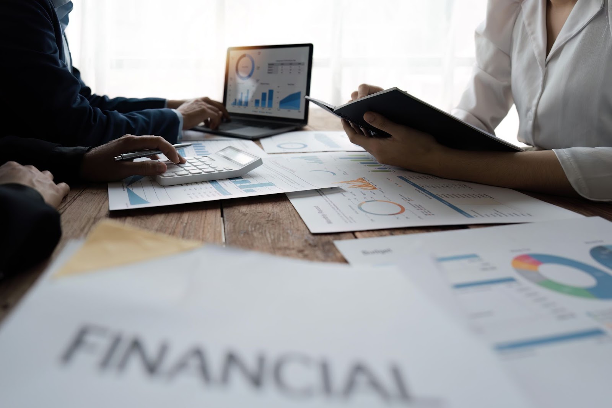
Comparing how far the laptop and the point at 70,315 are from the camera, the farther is the laptop.
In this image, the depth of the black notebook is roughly 24.9 inches.
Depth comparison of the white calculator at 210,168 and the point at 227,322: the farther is the white calculator at 210,168.
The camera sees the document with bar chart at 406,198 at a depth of 22.2 inches.
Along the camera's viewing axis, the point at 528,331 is 13.9 inches out.
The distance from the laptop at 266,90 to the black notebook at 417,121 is 20.1 inches.
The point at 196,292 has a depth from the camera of 13.8 inches.
